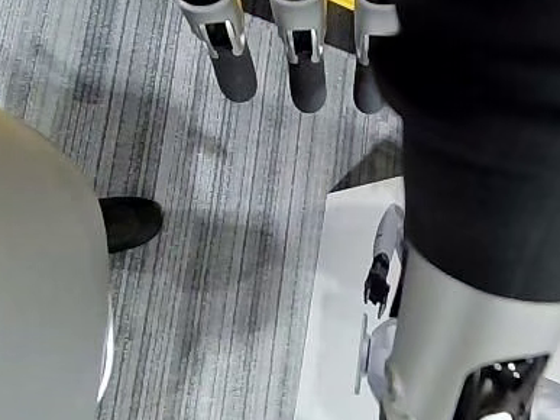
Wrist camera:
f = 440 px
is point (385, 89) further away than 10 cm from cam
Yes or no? no
